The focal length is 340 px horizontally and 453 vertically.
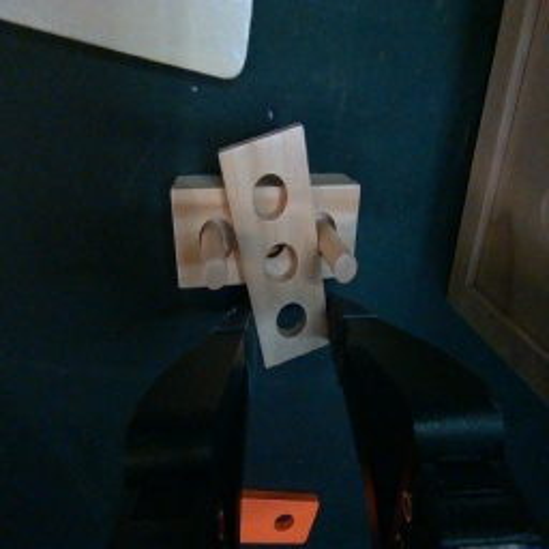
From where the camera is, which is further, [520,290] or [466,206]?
[466,206]

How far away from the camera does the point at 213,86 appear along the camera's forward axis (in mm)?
118

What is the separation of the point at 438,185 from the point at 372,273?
0.041 metres

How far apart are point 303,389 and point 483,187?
107 millimetres

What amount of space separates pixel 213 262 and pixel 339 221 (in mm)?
49

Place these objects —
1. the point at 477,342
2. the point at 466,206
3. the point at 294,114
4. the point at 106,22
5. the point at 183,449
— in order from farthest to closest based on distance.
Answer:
the point at 477,342
the point at 466,206
the point at 294,114
the point at 106,22
the point at 183,449

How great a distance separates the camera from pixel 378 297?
0.161 m

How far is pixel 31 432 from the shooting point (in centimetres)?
15.0

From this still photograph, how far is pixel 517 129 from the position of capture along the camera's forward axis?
12.5cm

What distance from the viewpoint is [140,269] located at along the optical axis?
5.30 inches

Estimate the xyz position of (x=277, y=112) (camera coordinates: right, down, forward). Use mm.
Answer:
(1, -45, 125)

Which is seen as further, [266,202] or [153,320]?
[153,320]

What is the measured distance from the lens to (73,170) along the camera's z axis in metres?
0.118

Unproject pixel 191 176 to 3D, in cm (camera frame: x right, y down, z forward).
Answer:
(-3.1, -2.6, 12.3)

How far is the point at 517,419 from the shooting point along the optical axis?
211 millimetres

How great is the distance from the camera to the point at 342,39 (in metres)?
0.121

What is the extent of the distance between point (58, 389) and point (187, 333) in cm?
5.9

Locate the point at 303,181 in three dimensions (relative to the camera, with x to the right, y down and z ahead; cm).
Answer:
(0.9, -2.3, 11.1)

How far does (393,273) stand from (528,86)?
73 mm

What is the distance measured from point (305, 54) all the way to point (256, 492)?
0.548 feet

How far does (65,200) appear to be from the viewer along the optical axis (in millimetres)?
121

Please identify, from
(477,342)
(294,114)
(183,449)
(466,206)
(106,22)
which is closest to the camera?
(183,449)
